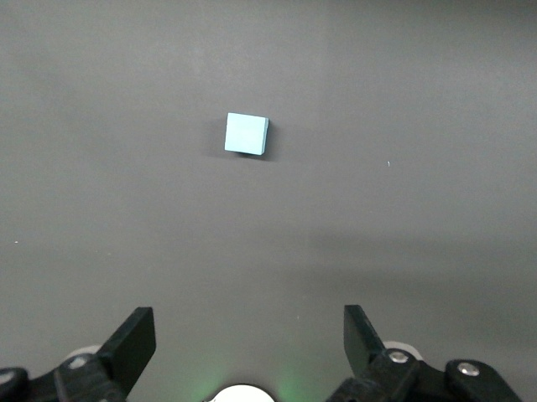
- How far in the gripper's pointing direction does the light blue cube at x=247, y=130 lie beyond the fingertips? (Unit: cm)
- Approx. 36.4 cm.
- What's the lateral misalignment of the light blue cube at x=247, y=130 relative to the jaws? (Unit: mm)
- Left: 28 mm.
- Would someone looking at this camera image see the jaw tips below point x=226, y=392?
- No.
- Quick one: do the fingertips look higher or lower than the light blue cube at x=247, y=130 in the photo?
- Lower.
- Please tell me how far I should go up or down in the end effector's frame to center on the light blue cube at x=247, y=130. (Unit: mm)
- Up: 149 mm.
